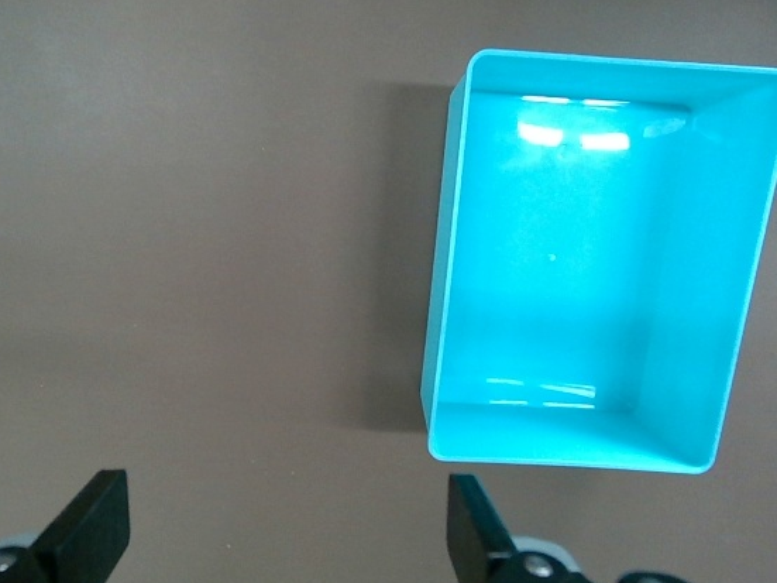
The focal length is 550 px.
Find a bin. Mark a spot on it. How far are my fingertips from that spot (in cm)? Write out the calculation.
Where the fingertips would meet: at (293, 486), depth ≈ 16.4 cm
Bin: at (439, 298), depth ≈ 45.2 cm
Ahead = object depth - fingertip depth = 45.2 - 16.4 = 28.8 cm
Right of the fingertips ≈ 10.2 cm
Down from the fingertips ≈ -5.0 cm
Total distance = √(ahead² + right² + down²) = √(28.8² + 10.2² + (-5.0)²) = 31.0 cm
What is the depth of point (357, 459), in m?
0.557
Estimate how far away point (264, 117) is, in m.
0.492
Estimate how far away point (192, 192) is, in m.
0.505
